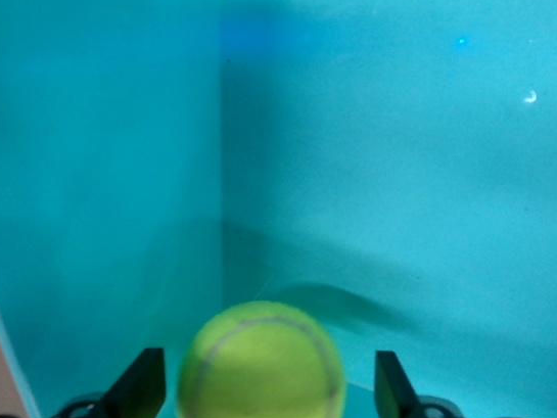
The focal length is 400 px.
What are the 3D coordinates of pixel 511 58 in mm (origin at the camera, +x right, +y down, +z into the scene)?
(71, -46, 118)

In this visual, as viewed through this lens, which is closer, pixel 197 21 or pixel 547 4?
pixel 547 4

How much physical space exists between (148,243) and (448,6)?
127 mm

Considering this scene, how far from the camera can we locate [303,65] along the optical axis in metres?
0.144

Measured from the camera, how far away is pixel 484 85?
123mm

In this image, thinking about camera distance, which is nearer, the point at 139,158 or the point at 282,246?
the point at 139,158

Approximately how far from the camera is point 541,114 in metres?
0.120

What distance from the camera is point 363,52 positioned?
0.440 ft

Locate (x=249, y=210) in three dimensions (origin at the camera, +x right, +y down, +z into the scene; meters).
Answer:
(-0.013, 0.001, 0.180)

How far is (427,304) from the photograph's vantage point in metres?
0.164

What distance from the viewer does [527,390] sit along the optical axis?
0.530 ft

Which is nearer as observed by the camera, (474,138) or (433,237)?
(474,138)

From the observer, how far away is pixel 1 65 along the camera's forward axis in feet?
0.303

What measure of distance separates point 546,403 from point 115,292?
18.1 centimetres

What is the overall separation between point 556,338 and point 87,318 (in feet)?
0.570

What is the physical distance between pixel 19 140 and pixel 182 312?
0.100 m

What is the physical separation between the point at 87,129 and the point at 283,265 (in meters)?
0.103

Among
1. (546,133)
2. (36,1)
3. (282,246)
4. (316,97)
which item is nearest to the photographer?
(36,1)

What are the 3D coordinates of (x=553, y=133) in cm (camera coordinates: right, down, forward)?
(8.7, -2.4, 12.1)

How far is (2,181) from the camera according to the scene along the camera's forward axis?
0.325 feet

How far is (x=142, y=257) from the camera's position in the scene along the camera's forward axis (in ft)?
0.476

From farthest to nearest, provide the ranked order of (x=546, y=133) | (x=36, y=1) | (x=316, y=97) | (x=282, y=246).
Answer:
1. (x=282, y=246)
2. (x=316, y=97)
3. (x=546, y=133)
4. (x=36, y=1)

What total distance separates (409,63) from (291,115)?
4.7cm
